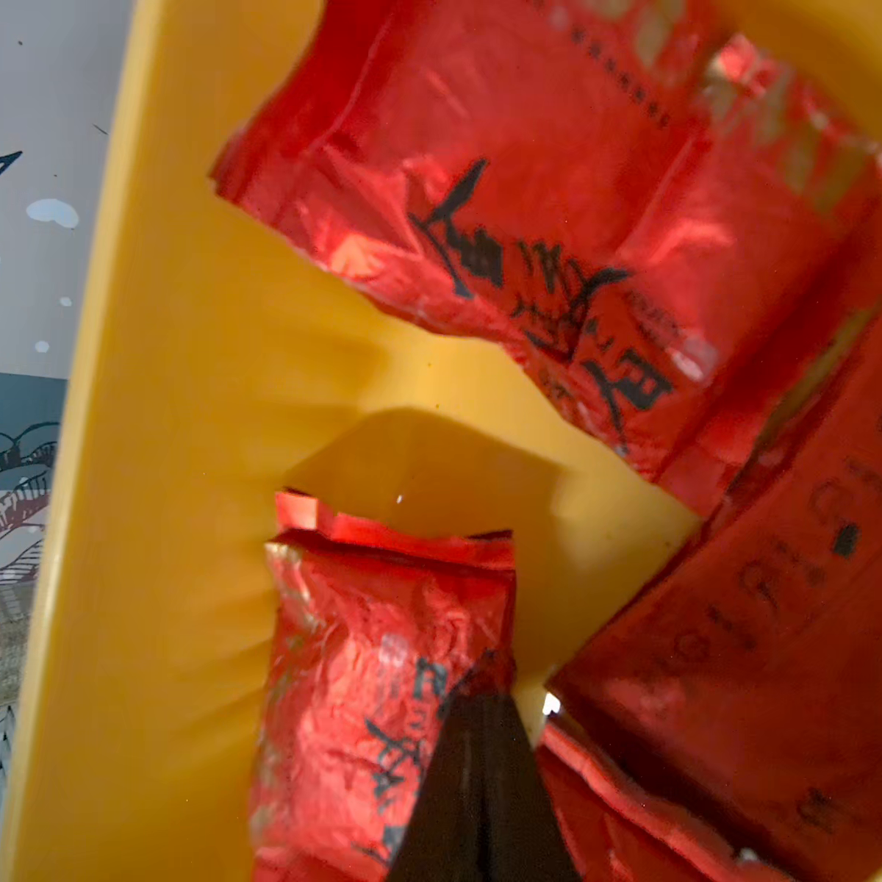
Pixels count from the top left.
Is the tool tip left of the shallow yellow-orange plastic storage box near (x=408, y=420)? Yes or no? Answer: No.
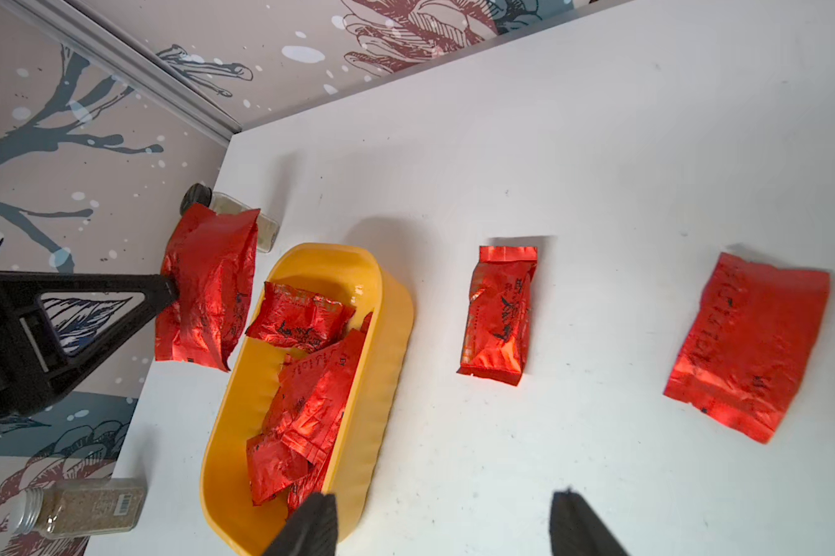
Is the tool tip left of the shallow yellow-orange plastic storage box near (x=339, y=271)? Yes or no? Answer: No.
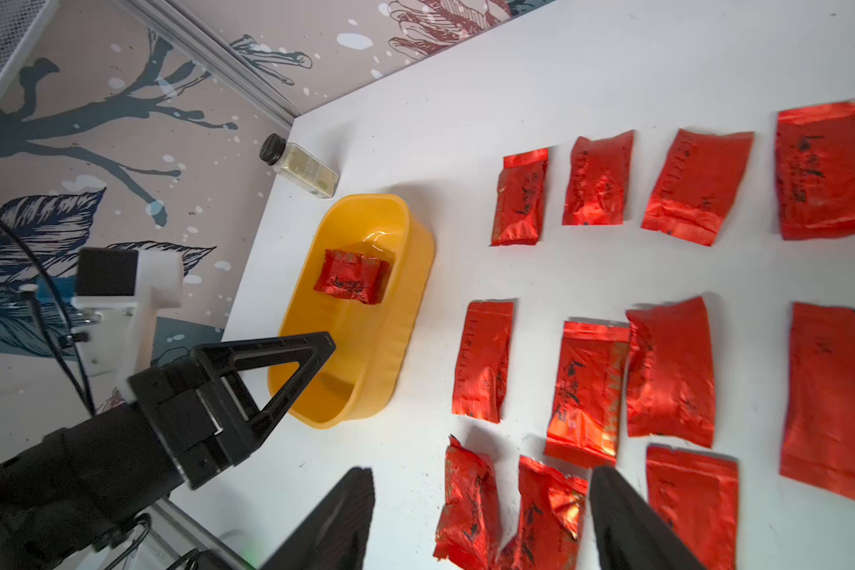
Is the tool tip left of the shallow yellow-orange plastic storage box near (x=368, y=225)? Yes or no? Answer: No.
